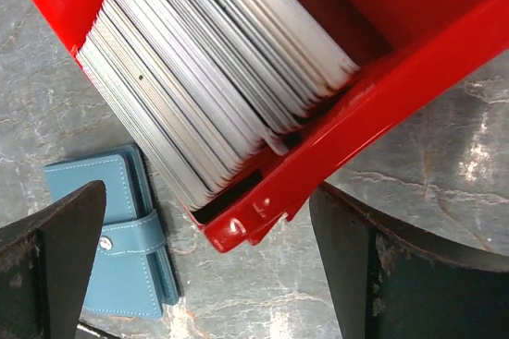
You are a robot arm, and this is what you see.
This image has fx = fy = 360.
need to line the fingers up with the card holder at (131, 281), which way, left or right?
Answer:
That's left.
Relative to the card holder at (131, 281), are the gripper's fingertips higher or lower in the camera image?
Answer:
The gripper's fingertips are higher in the camera image.
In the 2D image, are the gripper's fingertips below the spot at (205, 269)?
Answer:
No.
